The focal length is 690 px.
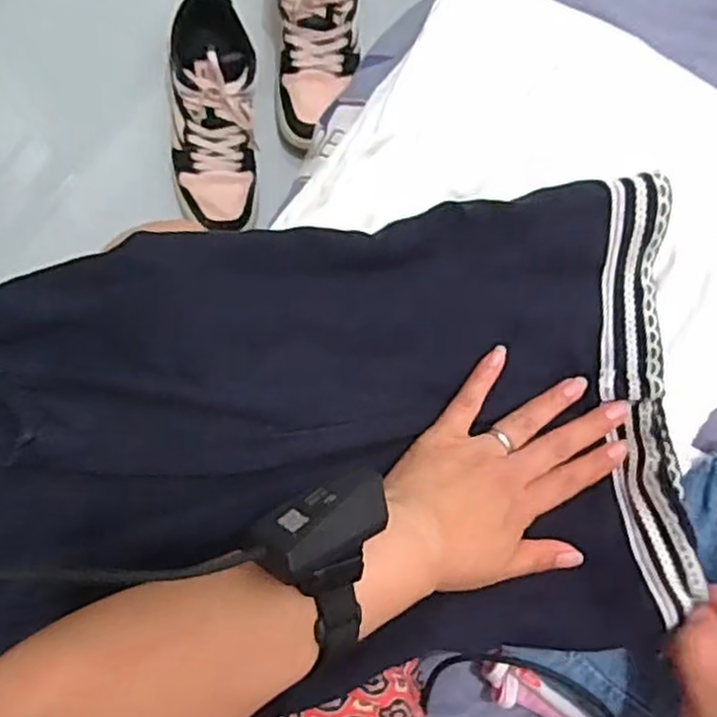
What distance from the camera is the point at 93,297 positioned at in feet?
1.139

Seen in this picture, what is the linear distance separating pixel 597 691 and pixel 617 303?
24.8cm

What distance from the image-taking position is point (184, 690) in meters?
0.256

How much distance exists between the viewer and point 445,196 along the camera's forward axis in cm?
44.9

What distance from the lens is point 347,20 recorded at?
0.862m

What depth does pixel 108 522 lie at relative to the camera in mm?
345

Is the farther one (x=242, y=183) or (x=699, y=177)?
(x=242, y=183)

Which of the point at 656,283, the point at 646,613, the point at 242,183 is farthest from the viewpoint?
the point at 242,183

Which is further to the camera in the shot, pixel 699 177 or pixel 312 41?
pixel 312 41

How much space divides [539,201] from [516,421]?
131mm

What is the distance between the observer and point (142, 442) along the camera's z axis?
1.161 ft

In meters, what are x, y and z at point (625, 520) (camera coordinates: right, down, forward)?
(0.164, 0.105, 0.440)

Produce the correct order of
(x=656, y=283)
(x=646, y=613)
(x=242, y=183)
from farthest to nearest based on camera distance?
(x=242, y=183) → (x=656, y=283) → (x=646, y=613)

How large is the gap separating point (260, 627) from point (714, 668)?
10.52 inches

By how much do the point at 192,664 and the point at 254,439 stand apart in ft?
0.447

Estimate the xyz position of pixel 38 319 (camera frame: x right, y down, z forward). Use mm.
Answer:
(-165, -18, 343)

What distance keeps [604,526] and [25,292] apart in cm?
36.7

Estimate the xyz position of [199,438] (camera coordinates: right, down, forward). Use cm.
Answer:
(-8.7, 4.5, 36.1)

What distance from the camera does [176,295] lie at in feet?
1.175

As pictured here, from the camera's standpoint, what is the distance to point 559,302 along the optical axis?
0.458m

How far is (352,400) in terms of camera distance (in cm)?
40.6

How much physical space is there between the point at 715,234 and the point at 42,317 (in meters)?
0.411
